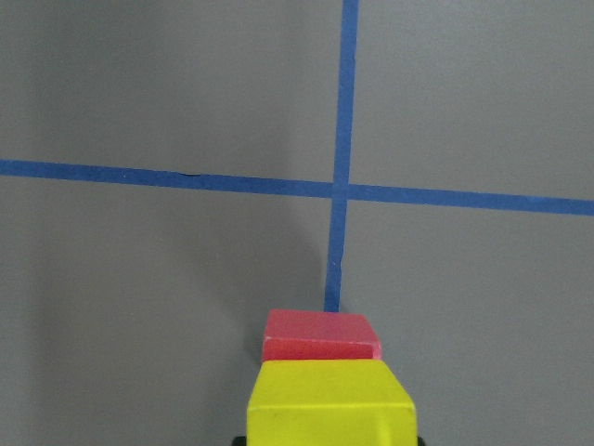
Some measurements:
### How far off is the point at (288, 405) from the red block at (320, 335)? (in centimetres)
About 5.8 cm, straight-line.

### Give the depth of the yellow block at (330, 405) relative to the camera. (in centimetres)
14.6 cm.

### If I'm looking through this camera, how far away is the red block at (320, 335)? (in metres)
Close to 0.201 m.

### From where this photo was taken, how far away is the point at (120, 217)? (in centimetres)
Somewhere near 27.3 cm.

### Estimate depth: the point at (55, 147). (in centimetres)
Somewhere near 27.0 cm.

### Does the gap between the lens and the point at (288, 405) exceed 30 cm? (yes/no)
No

